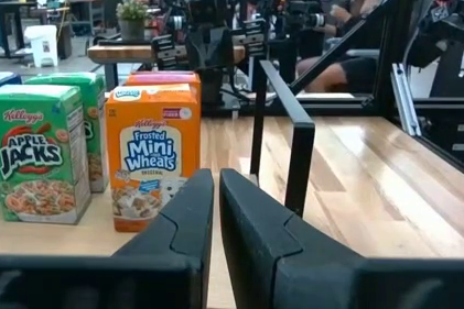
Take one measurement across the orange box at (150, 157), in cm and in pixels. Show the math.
Real size ≈ 7.6 cm
Endpoints: (108, 157), (198, 157)
Size in pixels = 198 - 108 = 90 px
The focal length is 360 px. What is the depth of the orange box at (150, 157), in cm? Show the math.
Distance = focal length * real size / size in pixels = 360 * 7.6 / 90 = 30.4 cm
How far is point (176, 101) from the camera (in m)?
0.283
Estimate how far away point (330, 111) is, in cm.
74.3
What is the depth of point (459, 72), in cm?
244.2
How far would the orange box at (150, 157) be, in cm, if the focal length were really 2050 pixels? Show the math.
Distance = focal length * real size / size in pixels = 2050 * 7.6 / 90 = 173.1 cm
